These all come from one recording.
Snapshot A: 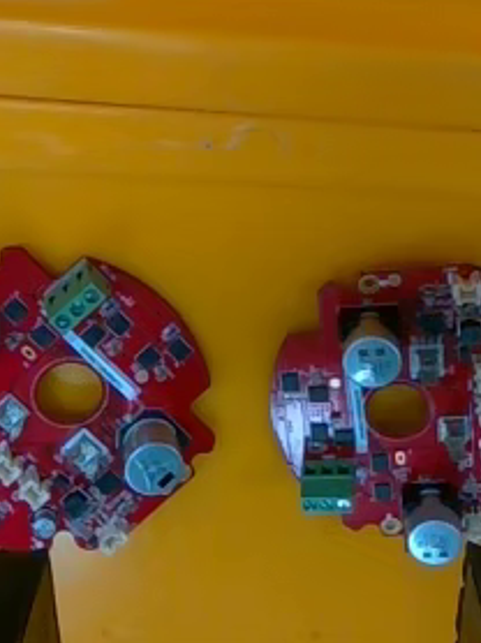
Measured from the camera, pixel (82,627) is 31.9 centimeters away.
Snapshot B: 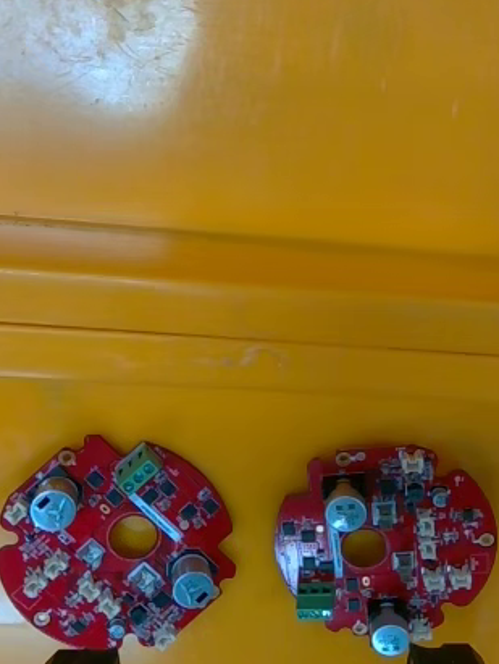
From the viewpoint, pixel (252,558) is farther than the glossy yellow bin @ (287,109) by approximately 4.6 centimeters.
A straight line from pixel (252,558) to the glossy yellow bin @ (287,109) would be 17.9 centimeters long.
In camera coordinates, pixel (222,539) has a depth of 26.0 centimeters.
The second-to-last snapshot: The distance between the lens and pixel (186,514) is 29.9 centimeters.
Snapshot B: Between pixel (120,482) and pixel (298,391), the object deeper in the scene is pixel (120,482).
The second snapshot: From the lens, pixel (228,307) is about 17.3 centimeters away.
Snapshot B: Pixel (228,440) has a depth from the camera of 25.1 centimeters.
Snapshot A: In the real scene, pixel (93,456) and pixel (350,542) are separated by 9.0 centimeters, point to point.
